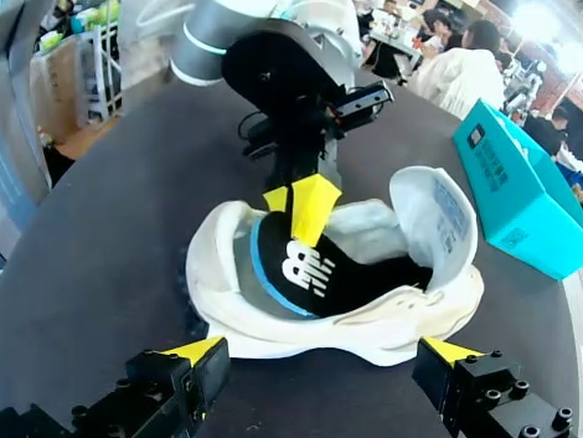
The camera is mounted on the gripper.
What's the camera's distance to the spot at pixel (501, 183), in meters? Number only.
0.342
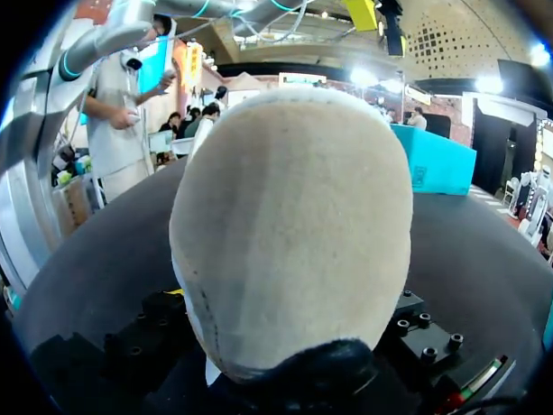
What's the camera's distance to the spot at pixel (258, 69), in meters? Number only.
4.473
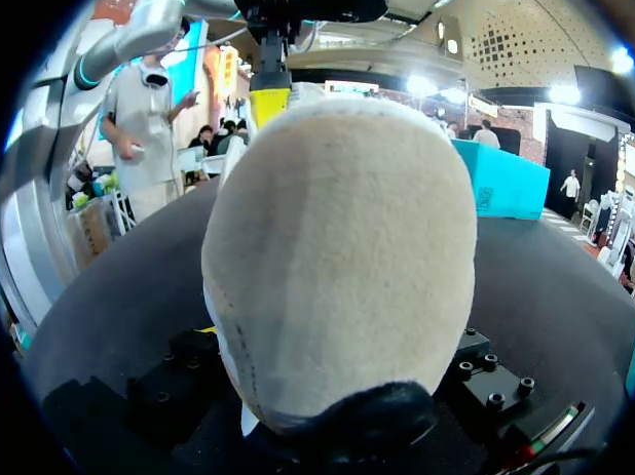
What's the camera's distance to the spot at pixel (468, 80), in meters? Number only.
3.313
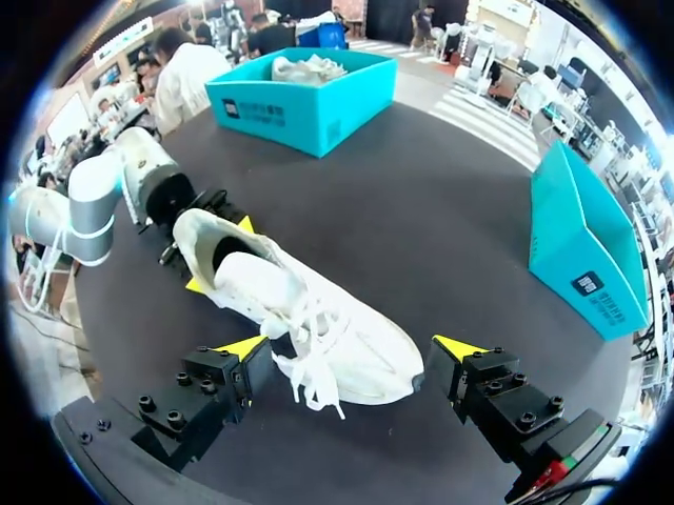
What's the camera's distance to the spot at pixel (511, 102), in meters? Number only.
2.170
